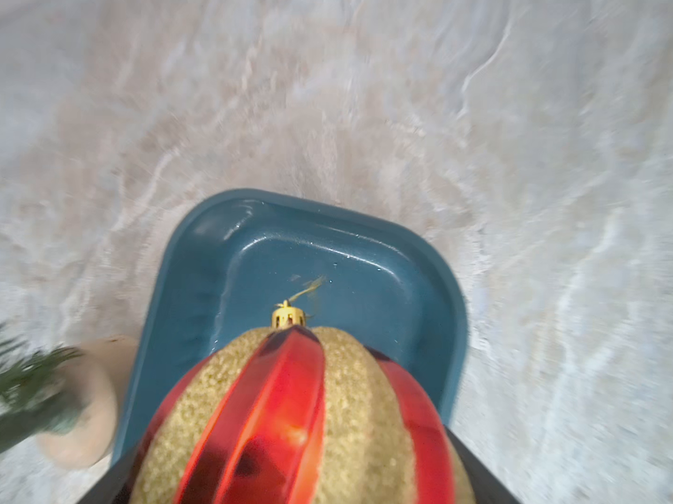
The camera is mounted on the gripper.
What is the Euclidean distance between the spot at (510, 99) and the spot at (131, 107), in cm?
About 29.8 centimetres.

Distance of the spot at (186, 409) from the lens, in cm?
Roughly 6.0 centimetres.

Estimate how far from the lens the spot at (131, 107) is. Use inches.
Roughly 10.3 inches.

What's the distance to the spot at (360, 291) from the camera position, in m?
0.224 metres from the camera.

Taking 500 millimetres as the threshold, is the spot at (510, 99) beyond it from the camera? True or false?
false

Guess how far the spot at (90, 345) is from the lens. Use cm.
Approximately 21.1 centimetres.

